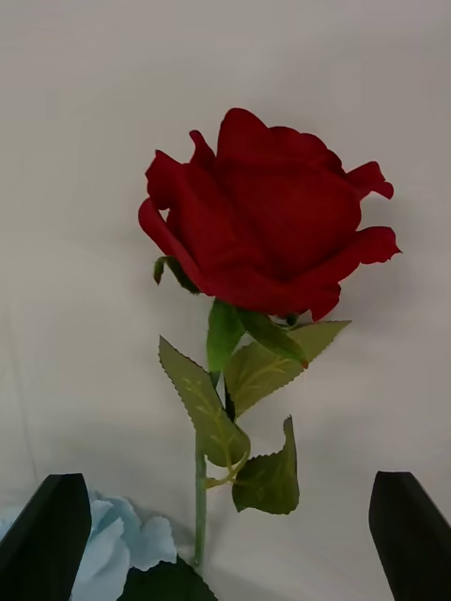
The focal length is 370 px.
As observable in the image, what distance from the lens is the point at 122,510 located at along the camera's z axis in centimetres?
21.1

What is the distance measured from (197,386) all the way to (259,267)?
66 mm

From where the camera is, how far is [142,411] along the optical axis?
0.203 metres

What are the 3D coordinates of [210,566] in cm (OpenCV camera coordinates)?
(-0.6, 15.5, 21.4)

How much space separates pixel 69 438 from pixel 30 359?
2.06 inches

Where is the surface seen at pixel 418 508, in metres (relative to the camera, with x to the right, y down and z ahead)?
(0.045, 0.047, 0.083)

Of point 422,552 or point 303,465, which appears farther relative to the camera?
point 303,465

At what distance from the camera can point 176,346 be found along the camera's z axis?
191 millimetres

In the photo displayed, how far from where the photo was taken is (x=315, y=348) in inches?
6.67

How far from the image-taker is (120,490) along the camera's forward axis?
0.218 m

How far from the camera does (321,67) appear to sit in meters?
0.150

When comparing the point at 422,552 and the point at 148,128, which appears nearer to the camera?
the point at 422,552

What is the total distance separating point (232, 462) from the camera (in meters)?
0.149

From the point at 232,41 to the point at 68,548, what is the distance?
189mm

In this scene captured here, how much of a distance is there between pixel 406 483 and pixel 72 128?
198mm

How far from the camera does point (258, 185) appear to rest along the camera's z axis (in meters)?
0.101

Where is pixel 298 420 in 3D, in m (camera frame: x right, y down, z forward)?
(0.038, 0.059, 0.183)

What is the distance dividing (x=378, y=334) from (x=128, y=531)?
0.170 meters

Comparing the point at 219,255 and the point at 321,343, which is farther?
the point at 321,343

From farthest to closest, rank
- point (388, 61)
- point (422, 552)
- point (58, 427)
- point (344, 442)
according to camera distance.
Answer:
1. point (58, 427)
2. point (344, 442)
3. point (388, 61)
4. point (422, 552)

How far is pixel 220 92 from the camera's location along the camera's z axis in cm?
16.1

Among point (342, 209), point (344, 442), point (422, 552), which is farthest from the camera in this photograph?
point (344, 442)

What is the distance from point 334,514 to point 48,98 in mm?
255
